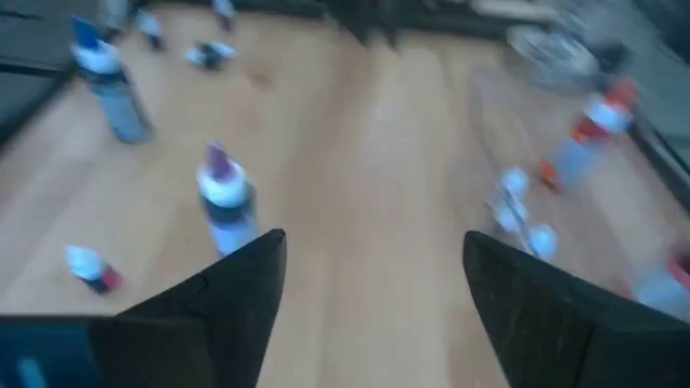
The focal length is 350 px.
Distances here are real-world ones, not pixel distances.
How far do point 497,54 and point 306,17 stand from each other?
317 millimetres

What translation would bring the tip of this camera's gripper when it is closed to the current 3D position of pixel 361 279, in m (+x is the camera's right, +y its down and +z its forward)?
(0.004, 0.051, 0.173)

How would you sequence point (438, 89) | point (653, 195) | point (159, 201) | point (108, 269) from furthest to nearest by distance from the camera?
point (438, 89) > point (653, 195) > point (159, 201) > point (108, 269)

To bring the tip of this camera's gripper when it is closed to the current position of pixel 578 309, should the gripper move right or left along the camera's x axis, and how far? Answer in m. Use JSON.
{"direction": "right", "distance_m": 0.031}

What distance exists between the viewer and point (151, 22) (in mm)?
466

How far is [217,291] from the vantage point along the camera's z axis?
65 millimetres

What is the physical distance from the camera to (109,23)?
0.496m

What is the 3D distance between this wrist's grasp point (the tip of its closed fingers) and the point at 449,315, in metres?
0.190

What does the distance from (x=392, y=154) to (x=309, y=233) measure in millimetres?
136

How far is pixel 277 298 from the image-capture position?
3.70 inches

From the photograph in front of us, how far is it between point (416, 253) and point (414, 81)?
0.276 meters

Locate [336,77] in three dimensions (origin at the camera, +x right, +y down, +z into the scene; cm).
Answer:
(-1.0, -15.7, 47.1)

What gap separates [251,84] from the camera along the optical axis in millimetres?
442

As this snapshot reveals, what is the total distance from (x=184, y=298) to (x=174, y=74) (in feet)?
1.502

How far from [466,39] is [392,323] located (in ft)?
1.658

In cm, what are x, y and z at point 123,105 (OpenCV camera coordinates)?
(-20.8, -8.4, 32.7)

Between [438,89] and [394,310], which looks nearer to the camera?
[394,310]

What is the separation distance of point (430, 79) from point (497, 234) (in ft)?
0.855

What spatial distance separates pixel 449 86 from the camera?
0.481 metres

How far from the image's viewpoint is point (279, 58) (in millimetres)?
488

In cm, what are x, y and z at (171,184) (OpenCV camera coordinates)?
(-16.2, -0.8, 32.8)

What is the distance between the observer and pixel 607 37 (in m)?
0.532

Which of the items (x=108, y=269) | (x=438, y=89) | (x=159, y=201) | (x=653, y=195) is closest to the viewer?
(x=108, y=269)

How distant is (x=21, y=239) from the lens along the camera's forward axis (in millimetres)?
278

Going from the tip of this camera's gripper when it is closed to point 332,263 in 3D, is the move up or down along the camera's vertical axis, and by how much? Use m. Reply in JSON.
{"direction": "down", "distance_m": 0.039}

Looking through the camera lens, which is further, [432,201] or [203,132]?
[203,132]

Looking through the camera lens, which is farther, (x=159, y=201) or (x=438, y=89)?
(x=438, y=89)
